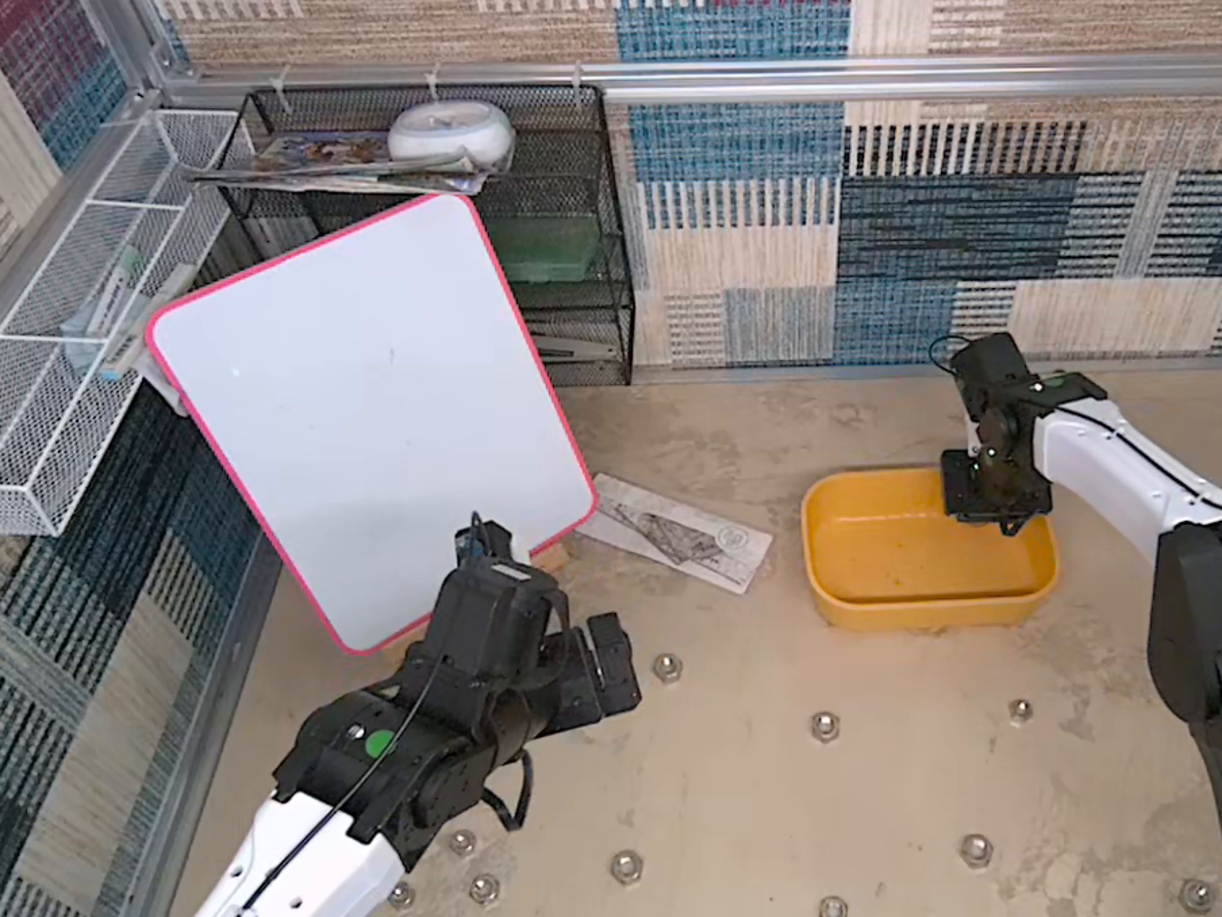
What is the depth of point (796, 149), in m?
1.04
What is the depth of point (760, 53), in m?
0.96
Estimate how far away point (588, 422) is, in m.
1.18
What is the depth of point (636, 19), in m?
0.93
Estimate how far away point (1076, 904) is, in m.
0.85
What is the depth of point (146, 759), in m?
0.94
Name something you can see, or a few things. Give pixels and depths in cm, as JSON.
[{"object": "black mesh shelf rack", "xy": [534, 162], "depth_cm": 104.4}, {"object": "white round device", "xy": [464, 133], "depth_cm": 90.4}, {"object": "white wire basket", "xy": [19, 442], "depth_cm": 71.6}]
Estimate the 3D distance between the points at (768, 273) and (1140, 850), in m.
0.70
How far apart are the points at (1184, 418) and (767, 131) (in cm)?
58.3
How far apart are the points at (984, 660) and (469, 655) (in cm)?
58.4
